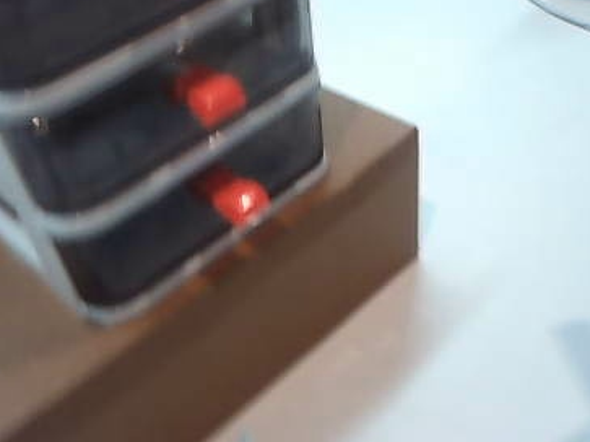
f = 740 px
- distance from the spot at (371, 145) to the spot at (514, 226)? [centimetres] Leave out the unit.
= 12.3
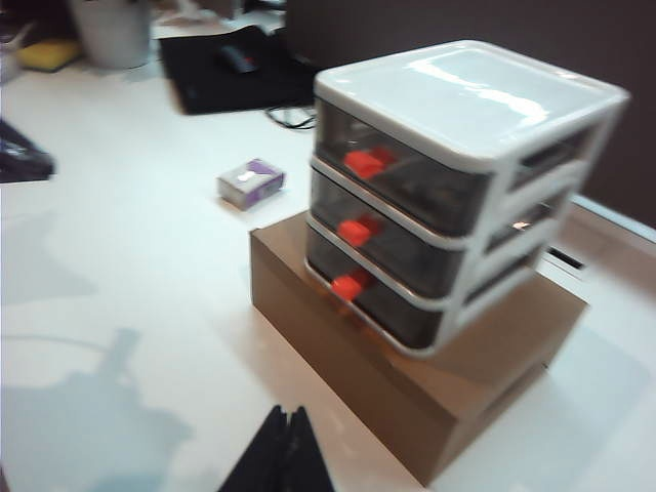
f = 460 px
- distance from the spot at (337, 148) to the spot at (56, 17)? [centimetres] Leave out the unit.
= 100.4
